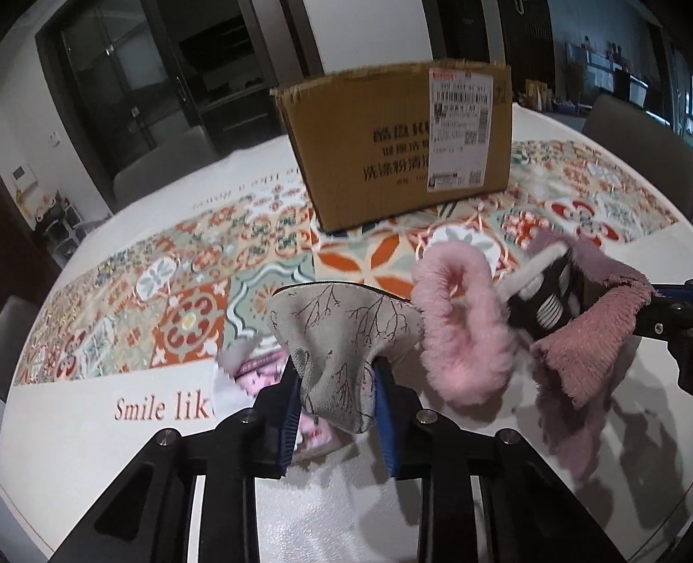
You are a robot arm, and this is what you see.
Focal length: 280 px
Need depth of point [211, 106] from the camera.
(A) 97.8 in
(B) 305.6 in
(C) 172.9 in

(A)

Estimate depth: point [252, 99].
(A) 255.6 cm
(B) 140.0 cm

(A)

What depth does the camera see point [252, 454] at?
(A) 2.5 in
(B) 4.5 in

(A)

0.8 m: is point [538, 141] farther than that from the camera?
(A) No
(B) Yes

(A)

